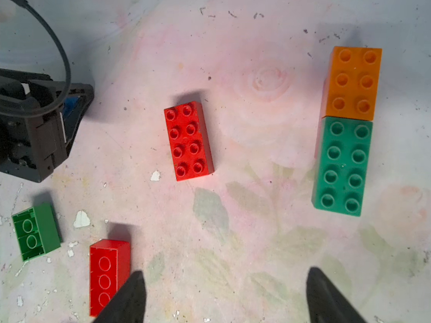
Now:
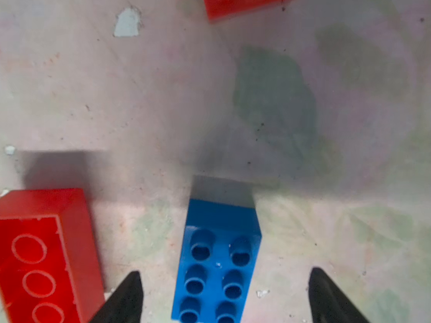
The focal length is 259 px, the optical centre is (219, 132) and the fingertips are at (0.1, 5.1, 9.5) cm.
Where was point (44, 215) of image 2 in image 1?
[113, 248]
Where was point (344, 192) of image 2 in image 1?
[246, 262]
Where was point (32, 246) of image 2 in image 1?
[106, 262]
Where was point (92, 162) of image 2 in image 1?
[135, 230]
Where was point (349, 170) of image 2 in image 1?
[247, 250]
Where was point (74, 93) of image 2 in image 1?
[133, 200]
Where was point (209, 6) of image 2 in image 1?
[176, 177]
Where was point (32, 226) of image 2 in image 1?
[107, 253]
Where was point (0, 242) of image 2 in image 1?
[95, 258]
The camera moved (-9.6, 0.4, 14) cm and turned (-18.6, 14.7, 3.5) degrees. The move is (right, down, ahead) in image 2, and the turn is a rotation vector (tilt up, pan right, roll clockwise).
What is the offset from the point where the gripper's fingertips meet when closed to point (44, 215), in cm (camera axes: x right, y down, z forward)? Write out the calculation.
Match in image 1: (113, 248)
Lens distortion: small, but non-square pixels can throw off triangulation
Depth by eye ≈ 9.6 cm
Right of the camera ≈ -6.5 cm
Down from the camera ≈ 2.9 cm
From the fingertips = (right, down, depth) − fingertips = (-6.5, 2.9, 9.6) − (0.1, 5.1, 9.5) = (-6.6, -2.2, 0.1) cm
Is that point where the fingertips would close? no
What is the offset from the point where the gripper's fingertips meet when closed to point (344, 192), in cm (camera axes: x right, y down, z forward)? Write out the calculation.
Match in image 1: (246, 262)
Lens distortion: small
With the camera's turn undone = (246, 262) rotated by (18.6, -14.7, -3.5) degrees = (184, 169)
Shift in x = 184 − 344 = -160 px
Pixels from centre = 184 − 219 = -35 px
Depth = (focal length × move right − pixels from centre × move ahead) ÷ shift = (259 × (-9.6) − (-35) × 14) ÷ (-160) = (-2486.4 − (-490)) ÷ (-160) = -1996.4 ÷ (-160) = 12.5 cm
Right of the camera ≈ 6.0 cm
Down from the camera ≈ 2.7 cm
From the fingertips = (right, down, depth) − fingertips = (6.0, 2.7, 12.5) − (0.1, 5.1, 9.5) = (5.9, -2.4, 3.0) cm
Is that point where the fingertips would close? no
